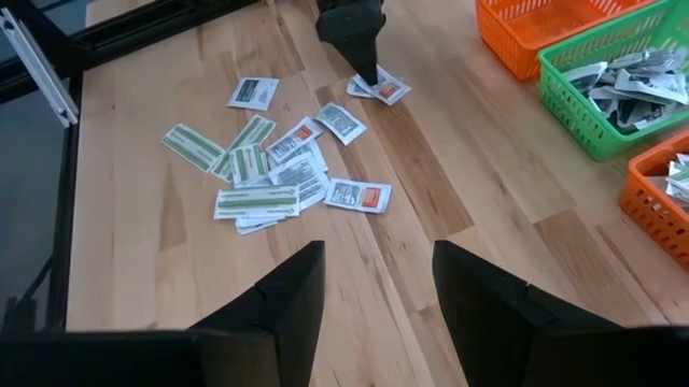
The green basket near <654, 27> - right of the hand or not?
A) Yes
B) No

A

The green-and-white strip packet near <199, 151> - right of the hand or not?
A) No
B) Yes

A

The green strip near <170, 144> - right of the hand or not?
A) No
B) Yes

A

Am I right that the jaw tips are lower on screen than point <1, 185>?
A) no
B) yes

B

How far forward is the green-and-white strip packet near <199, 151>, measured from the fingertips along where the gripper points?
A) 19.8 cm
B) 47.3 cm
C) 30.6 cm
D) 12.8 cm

C

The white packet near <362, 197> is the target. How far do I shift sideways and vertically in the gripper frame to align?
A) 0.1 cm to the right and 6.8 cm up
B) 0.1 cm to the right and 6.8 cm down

B

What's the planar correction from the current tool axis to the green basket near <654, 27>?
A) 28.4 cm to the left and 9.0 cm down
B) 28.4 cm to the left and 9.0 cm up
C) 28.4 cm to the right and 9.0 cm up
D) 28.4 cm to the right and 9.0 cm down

C

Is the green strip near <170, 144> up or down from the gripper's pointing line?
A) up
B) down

B

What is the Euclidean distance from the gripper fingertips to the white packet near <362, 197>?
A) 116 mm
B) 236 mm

B

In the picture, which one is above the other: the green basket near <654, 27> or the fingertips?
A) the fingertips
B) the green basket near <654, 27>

B

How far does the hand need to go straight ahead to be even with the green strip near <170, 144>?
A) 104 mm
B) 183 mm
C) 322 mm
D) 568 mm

C

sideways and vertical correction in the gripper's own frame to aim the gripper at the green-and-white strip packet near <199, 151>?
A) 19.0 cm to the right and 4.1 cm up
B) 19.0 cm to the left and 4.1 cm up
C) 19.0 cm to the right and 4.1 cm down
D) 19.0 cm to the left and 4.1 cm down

D

